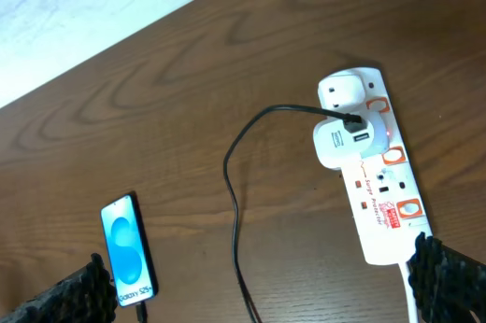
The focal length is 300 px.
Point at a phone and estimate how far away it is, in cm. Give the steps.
Location: (135, 278)
Opposite edges: (118, 199), (139, 300)
Size in the image = sqrt((139 - 118)^2 + (300 - 199)^2) = 103 px
Real size: about 15.6 cm
Distance = focal length * real size / size in the image = 300 * 15.6 / 103 = 45.4 cm
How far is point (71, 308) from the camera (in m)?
0.077
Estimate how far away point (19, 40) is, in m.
0.494
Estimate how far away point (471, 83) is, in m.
0.300
